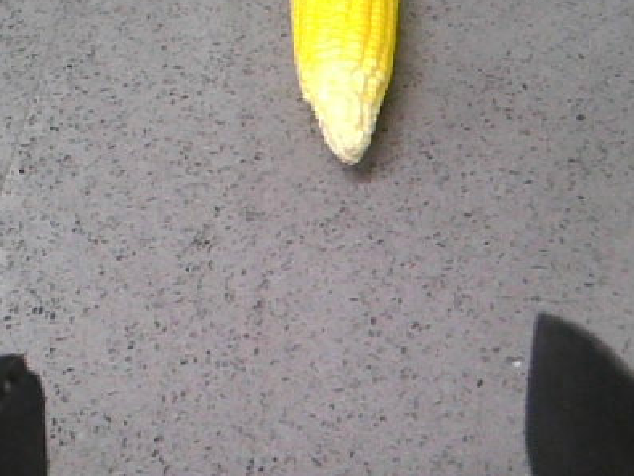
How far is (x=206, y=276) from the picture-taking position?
29.4 centimetres

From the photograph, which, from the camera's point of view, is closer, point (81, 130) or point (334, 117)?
point (334, 117)

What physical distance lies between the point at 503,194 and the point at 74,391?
0.582 feet

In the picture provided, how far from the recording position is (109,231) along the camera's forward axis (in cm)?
30.4

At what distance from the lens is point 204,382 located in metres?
0.272

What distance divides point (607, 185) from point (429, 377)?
0.368 feet

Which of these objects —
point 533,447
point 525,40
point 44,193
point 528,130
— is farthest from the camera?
point 525,40

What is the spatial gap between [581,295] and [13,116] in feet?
0.790

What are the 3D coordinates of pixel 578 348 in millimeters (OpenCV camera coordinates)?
(35, 15, 111)

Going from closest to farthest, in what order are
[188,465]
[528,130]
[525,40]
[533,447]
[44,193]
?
[533,447] → [188,465] → [44,193] → [528,130] → [525,40]

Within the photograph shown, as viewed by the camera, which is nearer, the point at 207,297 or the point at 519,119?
the point at 207,297

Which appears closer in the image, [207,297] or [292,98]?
[207,297]

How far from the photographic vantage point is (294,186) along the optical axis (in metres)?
0.317

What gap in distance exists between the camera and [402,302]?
0.290 m

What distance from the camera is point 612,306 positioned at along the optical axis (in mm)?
291

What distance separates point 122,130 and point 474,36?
166mm

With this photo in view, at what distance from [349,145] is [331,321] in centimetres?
6.7

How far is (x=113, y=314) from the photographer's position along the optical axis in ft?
0.935

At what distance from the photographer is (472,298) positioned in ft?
0.957

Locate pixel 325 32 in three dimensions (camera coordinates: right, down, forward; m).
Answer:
(0.003, -0.081, 0.309)

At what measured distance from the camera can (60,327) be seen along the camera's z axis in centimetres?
28.2

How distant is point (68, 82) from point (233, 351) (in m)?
0.152

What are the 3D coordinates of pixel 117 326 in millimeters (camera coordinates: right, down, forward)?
(-71, 32, 283)
